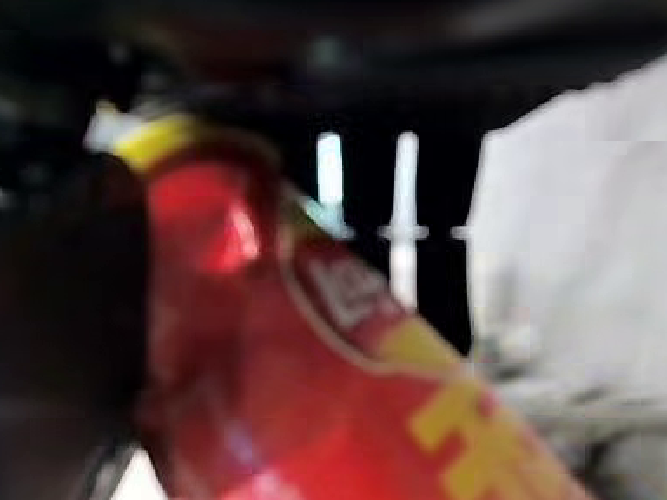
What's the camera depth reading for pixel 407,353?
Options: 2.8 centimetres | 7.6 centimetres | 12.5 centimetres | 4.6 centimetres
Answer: 7.6 centimetres
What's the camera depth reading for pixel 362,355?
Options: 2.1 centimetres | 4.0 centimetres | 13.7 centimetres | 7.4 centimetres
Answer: 7.4 centimetres
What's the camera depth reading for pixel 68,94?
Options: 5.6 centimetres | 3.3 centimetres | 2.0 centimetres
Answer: 5.6 centimetres
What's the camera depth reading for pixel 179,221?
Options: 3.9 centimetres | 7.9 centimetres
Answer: 7.9 centimetres
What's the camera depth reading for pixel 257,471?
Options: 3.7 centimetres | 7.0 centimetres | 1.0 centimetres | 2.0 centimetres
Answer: 7.0 centimetres
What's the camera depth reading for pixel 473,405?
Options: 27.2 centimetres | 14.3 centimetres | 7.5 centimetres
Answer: 7.5 centimetres
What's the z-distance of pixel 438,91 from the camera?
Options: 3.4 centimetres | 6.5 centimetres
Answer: 6.5 centimetres
